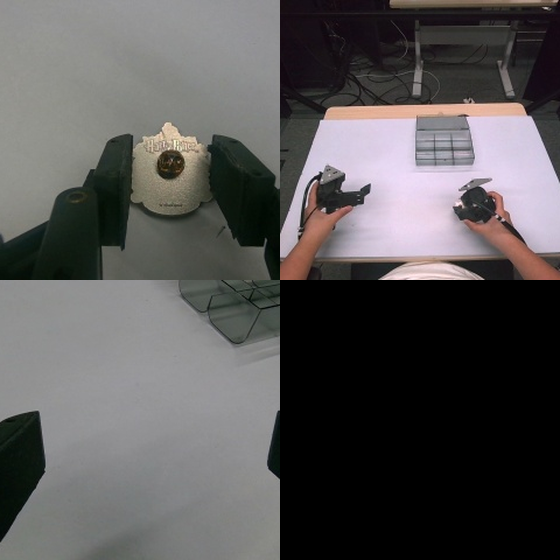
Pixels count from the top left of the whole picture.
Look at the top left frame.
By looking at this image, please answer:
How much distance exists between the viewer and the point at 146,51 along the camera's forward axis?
13.1cm

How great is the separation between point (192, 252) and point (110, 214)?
49mm

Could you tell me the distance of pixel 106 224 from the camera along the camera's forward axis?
7.2 centimetres

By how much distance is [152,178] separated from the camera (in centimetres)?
9.2

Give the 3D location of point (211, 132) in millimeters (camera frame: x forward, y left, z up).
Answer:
(116, -33, 3)

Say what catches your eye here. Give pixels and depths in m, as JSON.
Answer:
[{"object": "metal pin badge", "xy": [170, 177], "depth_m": 0.091}]

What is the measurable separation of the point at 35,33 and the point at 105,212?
0.114m

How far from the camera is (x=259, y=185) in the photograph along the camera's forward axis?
0.066 metres

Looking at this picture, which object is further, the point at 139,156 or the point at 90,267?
the point at 139,156

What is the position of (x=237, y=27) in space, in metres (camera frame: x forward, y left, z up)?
(0.132, -0.052, 0.060)

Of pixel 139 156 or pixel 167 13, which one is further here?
pixel 167 13

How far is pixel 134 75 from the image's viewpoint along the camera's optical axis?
5.01 inches

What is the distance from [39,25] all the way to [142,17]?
57mm

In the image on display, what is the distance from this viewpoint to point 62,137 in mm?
120

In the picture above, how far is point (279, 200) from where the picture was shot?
63 millimetres

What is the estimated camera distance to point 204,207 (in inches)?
3.65

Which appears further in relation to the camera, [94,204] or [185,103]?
[185,103]
